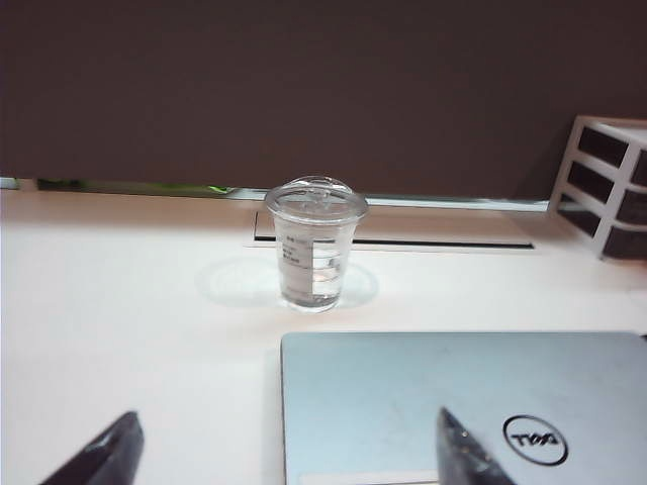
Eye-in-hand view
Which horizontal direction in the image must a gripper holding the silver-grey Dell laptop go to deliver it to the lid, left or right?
left

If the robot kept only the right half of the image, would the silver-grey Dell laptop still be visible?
yes

